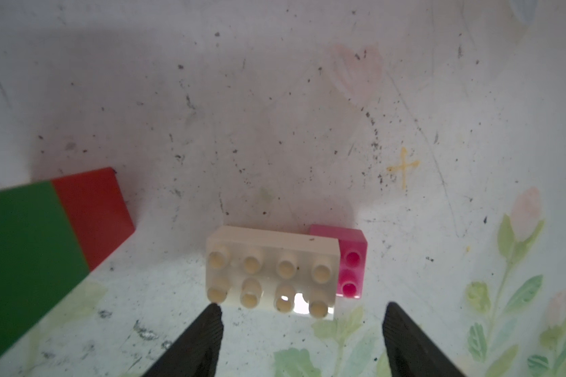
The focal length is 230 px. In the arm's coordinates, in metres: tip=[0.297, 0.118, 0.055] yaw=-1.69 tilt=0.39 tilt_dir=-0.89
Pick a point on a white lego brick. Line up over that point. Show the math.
White lego brick: at (271, 271)
Spot straight below the gripper: (297, 295)
Offset right in the picture ≈ -0.011 m
Offset up in the picture ≈ 0.011 m
Picture right, in the arm's axes = (cos(yaw), sin(yaw)) = (cos(-1.69), sin(-1.69)) = (-0.119, -0.993)
Picture up, in the arm's axes = (-sin(yaw), cos(yaw)) = (0.993, -0.119)
Move = offset right × picture right + offset up × picture up = -0.011 × (-0.119, -0.993) + 0.011 × (0.993, -0.119) = (0.012, 0.010) m
New position = tip + move = (0.297, 0.118) + (0.012, 0.010) = (0.309, 0.128) m
Length of the move = √(0.012² + 0.010²) = 0.016 m
Lined up to begin with (within 0.02 m)? 0.016 < 0.02, so yes
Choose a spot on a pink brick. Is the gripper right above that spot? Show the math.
Pink brick: at (352, 241)
Spot straight below the gripper: (297, 295)
Offset right in the picture ≈ 0.032 m
Offset up in the picture ≈ 0.017 m
Picture right, in the arm's axes = (cos(yaw), sin(yaw)) = (cos(-1.69), sin(-1.69)) = (-0.119, -0.993)
Picture up, in the arm's axes = (-sin(yaw), cos(yaw)) = (0.993, -0.119)
Move = offset right × picture right + offset up × picture up = 0.032 × (-0.119, -0.993) + 0.017 × (0.993, -0.119) = (0.013, -0.034) m
New position = tip + move = (0.297, 0.118) + (0.013, -0.034) = (0.310, 0.084) m
Length of the move = √(0.013² + (-0.034)²) = 0.036 m
Lined up (within 0.02 m)? 0.036 ≥ 0.02, so no
